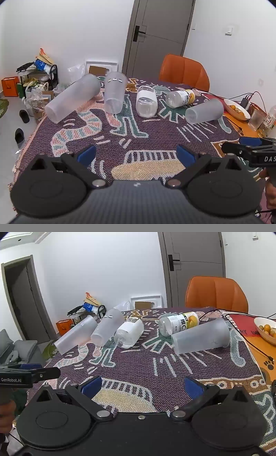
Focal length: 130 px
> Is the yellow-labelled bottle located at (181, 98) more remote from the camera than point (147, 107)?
yes
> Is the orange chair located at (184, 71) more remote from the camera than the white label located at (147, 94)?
yes
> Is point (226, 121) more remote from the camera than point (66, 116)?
yes
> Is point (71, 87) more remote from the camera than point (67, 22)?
no
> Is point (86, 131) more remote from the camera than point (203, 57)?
no
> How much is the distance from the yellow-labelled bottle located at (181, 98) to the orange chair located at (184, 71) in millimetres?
651 mm
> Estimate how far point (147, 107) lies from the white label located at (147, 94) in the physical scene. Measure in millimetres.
44 mm
